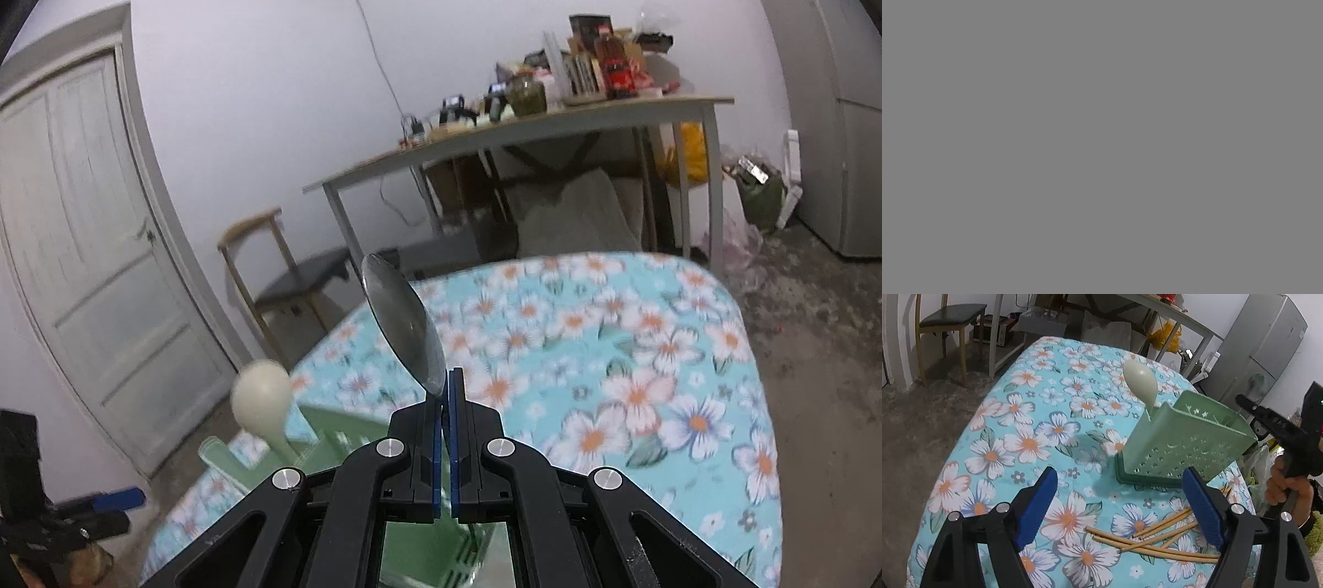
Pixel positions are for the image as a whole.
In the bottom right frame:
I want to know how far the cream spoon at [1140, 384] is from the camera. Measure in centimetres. The depth is 21.5 centimetres.
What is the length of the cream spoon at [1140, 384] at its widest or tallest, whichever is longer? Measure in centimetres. My estimate is 5.7 centimetres.
